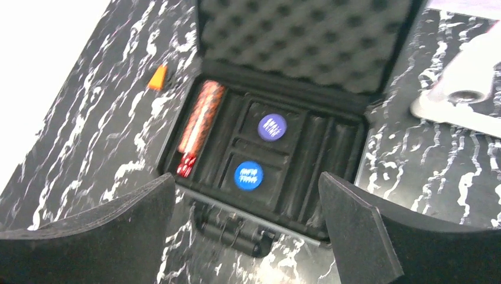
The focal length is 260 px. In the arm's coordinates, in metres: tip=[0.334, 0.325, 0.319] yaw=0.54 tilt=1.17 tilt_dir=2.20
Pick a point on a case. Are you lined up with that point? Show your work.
Case: at (298, 54)
Spot straight below the gripper: (281, 204)
Error right in the image: about 0.043 m
Error up in the image: about 0.224 m
Image right, in the arm's axes = (cos(yaw), sin(yaw)) = (cos(0.54), sin(0.54)) = (0.858, 0.514)
Image up, in the arm's axes = (-sin(yaw), cos(yaw)) = (-0.514, 0.858)
Move = error right * image right + error up * image up = 0.043 * (0.858, 0.514) + 0.224 * (-0.514, 0.858) = (-0.078, 0.214) m
Goal = tip + move = (0.334, 0.325) + (-0.078, 0.214) = (0.256, 0.539) m
Length of the move = sqrt((-0.078)^2 + 0.214^2) = 0.228 m
Lined up (within 0.02 m)? 0.228 >= 0.02, so no
